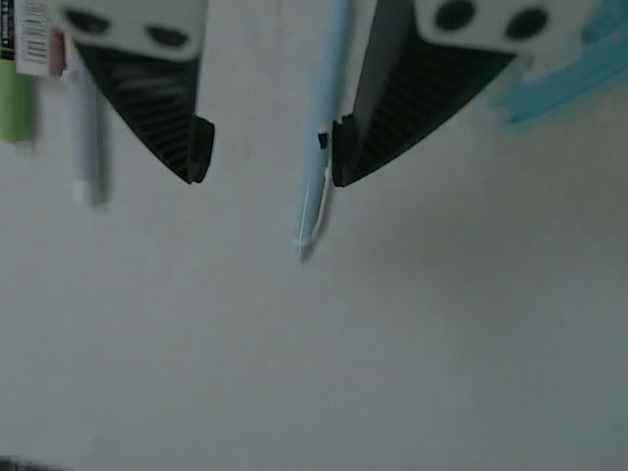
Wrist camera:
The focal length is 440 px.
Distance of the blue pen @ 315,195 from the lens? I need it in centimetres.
Approx. 25.5 centimetres.

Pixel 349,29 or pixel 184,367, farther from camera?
Pixel 184,367.

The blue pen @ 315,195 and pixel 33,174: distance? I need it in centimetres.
Approx. 15.8 centimetres.

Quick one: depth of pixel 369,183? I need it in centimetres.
Approx. 25.5 centimetres.

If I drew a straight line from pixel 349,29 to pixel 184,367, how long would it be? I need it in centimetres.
Approx. 22.1 centimetres.

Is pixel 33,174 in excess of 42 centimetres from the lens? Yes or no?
No.

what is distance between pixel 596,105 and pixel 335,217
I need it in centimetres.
Approx. 15.6 centimetres.

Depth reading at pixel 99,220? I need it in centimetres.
Approx. 25.7 centimetres.

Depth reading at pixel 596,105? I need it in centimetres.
Approx. 24.3 centimetres.

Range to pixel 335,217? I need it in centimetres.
Approx. 26.0 centimetres.

